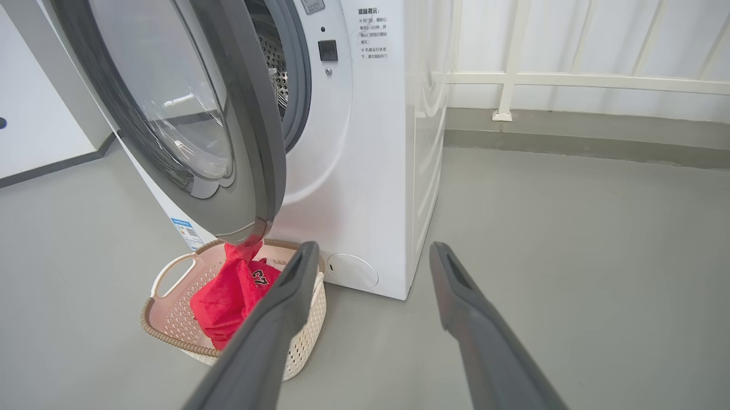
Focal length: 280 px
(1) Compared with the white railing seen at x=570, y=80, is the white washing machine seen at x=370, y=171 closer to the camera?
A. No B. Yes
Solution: B
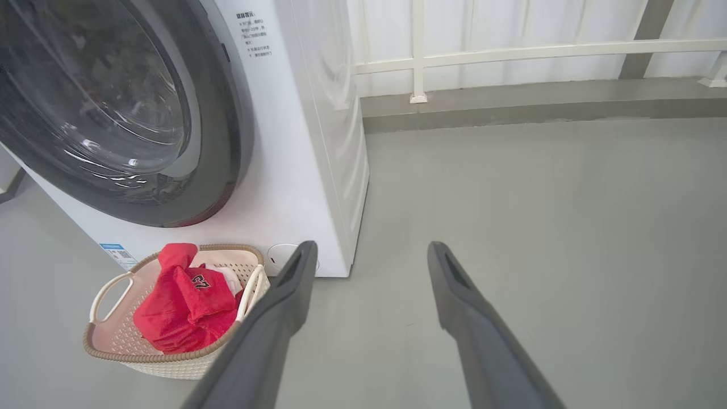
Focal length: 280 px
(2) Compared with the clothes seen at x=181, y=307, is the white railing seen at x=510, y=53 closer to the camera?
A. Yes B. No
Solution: B
